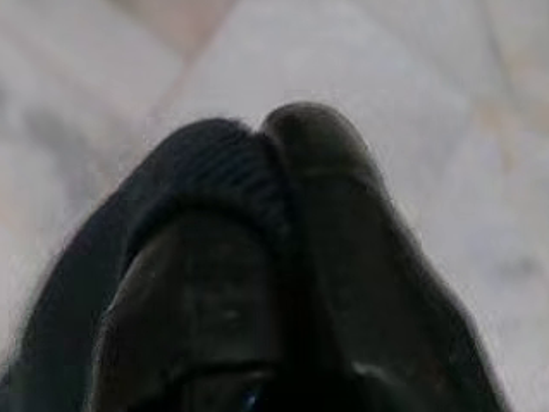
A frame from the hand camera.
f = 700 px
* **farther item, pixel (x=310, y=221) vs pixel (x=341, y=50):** Pixel (x=341, y=50).
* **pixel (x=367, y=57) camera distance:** 87.3 centimeters.
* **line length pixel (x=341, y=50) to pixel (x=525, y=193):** 26.7 centimeters.
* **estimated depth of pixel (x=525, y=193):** 84.1 centimeters.
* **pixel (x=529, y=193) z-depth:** 84.1 centimeters.
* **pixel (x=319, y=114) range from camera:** 8.7 centimeters.
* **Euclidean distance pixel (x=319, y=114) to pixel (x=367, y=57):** 81.1 centimeters.
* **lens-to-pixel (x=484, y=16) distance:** 91.7 centimeters.
